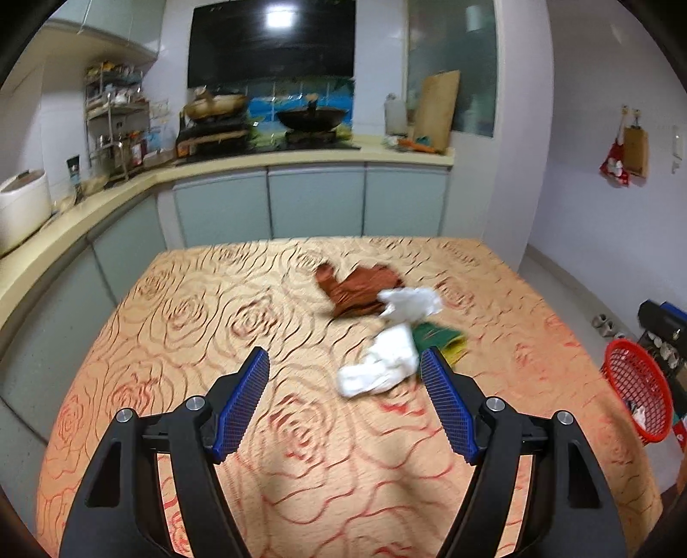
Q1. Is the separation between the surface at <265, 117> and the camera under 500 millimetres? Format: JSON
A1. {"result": false}

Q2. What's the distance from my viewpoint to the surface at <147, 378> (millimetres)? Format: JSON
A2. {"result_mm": 204}

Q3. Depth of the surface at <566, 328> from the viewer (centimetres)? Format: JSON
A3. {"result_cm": 27}

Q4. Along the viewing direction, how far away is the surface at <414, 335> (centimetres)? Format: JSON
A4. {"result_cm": 24}

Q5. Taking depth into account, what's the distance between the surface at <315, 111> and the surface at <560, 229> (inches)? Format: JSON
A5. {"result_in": 81}

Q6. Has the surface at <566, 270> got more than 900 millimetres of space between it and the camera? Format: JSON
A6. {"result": true}

